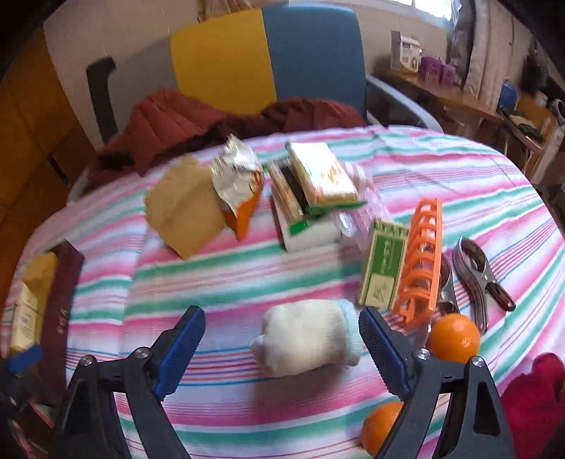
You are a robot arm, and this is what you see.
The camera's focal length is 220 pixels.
The segment joining the padded red jacket located at 169,123 and the spot at 273,216 has a length of 316 mm.
The striped cloth located at 423,169 sits 275 mm from the camera.
Of the padded red jacket located at 169,123 and the spot at 273,216, nearest the camera position is the spot at 273,216.
Judging by eye, the spot at 109,255 is 252 mm from the camera.
Of the spot at 245,310 and the spot at 317,401, the shallower in depth is the spot at 317,401.
In camera coordinates, the spot at 305,272 has a depth of 207 mm.
From the lens, the spot at 127,337 is about 181 mm away.
Measured in 3D, the distance from the striped cloth located at 423,169 to the spot at 305,272 is 259 mm.
